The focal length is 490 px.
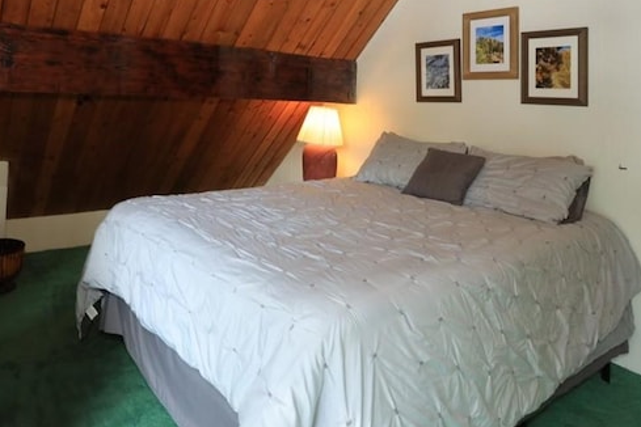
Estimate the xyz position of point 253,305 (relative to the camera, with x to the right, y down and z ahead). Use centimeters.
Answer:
(-20, 27, 141)

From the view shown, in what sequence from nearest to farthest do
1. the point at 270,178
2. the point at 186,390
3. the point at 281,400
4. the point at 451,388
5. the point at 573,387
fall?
the point at 281,400, the point at 451,388, the point at 186,390, the point at 573,387, the point at 270,178

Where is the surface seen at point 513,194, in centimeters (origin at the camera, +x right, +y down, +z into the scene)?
(96, -10, 253)

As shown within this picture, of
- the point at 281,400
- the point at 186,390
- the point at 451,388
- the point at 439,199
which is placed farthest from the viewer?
the point at 439,199

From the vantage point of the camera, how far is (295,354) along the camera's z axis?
123cm

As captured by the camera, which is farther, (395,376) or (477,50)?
(477,50)

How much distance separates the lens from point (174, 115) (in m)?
3.48

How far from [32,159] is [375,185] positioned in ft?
7.88

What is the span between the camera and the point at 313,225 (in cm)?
216

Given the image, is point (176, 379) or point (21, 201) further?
point (21, 201)

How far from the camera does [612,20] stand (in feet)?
8.31

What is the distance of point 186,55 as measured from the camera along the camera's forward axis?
3.00m

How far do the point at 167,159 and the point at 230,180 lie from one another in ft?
2.57

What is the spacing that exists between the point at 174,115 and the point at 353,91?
1.44 metres

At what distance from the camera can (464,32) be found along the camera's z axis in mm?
3150

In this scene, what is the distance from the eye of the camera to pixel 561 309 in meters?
1.99

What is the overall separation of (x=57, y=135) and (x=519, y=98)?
9.73 feet

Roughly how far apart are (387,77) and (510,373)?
2.55m

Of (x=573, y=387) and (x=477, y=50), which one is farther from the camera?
(x=477, y=50)

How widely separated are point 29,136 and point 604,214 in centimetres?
348

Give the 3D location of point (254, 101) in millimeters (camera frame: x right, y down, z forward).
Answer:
(-515, -875, 3751)

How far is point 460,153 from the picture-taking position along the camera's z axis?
2.88 metres

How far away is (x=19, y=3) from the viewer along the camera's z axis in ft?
7.56
